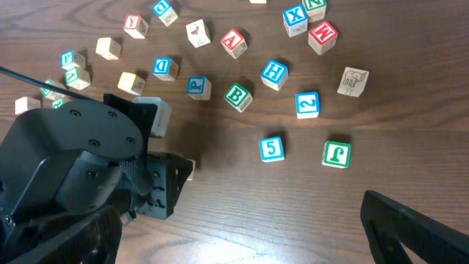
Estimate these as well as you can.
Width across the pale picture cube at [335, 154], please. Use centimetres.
I'd say 3.2 centimetres.
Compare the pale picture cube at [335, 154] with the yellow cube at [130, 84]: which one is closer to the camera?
The pale picture cube is in front.
